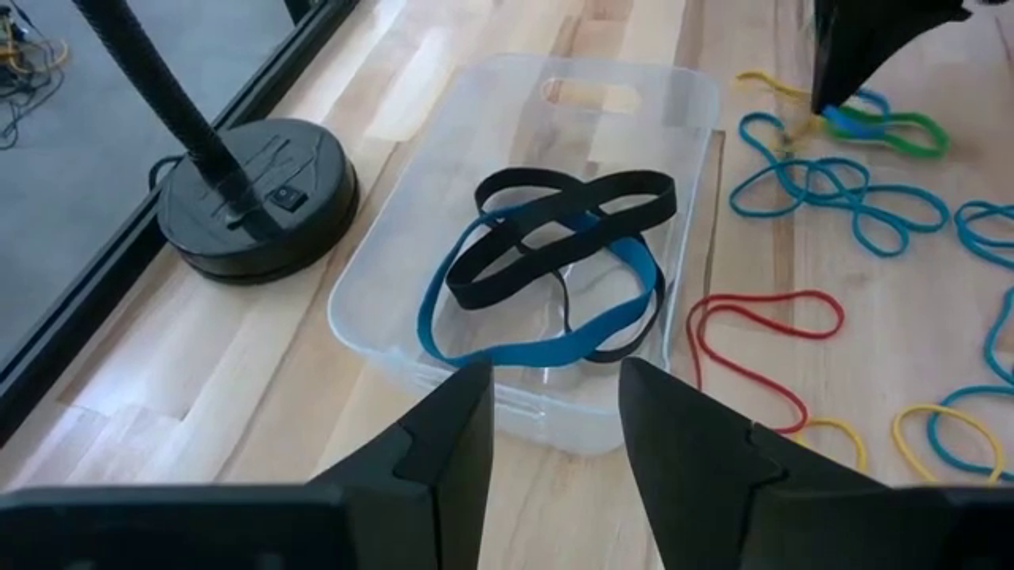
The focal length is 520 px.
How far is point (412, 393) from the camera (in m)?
0.272
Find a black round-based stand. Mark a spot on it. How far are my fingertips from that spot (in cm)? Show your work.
Where the fingertips would meet: pixel (559, 379), depth ≈ 11.0 cm
Black round-based stand: pixel (247, 243), depth ≈ 30.6 cm
Ahead = object depth - fingertip depth = 30.6 - 11.0 = 19.6 cm
Right of the fingertips ≈ -16.8 cm
Down from the fingertips ≈ -4.7 cm
Straight-line distance = sqrt(ahead^2 + right^2 + down^2) = sqrt(19.6^2 + (-16.8)^2 + (-4.7)^2) = 26.2 cm
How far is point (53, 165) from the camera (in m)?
1.873
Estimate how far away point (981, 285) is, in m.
0.265
